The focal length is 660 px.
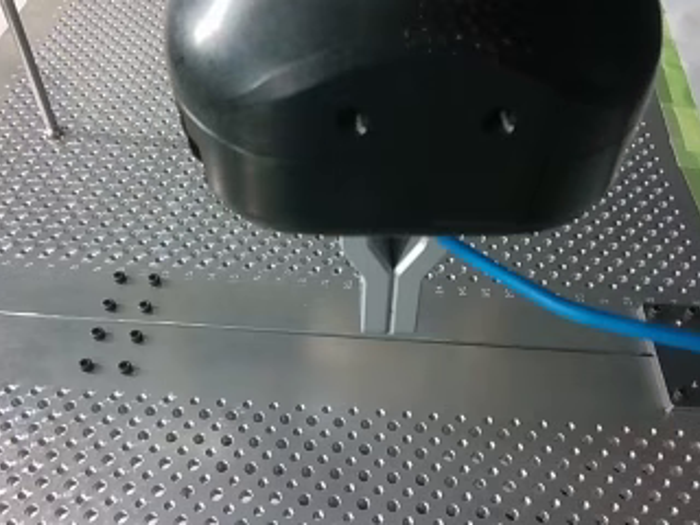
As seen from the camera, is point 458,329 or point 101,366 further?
point 458,329

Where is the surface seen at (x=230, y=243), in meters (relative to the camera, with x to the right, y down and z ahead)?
(-0.109, -0.017, 0.605)

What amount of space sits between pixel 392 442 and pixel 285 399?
8.7cm

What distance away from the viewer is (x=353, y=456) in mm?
469

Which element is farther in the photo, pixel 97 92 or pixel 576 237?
pixel 97 92

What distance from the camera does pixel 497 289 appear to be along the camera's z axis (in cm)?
58.0

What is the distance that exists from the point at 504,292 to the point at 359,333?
135mm

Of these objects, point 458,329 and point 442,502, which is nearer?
point 442,502

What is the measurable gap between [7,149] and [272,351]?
0.38 meters

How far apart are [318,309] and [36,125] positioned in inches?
15.40

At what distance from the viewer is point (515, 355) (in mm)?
533

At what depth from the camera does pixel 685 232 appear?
633 millimetres

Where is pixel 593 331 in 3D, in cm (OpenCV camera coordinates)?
(20.2, 5.7, 55.3)

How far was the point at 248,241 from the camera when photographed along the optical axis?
23.92 inches

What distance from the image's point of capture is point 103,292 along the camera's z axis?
562 millimetres

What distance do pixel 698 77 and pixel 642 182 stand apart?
9.35 inches

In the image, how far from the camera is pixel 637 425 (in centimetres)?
49.4

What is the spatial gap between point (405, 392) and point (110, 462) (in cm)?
22.0

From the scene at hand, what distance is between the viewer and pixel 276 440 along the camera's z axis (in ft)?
1.56

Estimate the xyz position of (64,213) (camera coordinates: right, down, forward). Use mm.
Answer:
(-268, -46, 625)

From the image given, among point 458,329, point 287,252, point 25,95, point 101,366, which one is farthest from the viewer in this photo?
point 25,95

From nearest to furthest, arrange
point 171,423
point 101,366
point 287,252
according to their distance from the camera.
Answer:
point 171,423, point 101,366, point 287,252

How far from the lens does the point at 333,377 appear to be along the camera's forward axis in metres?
0.51
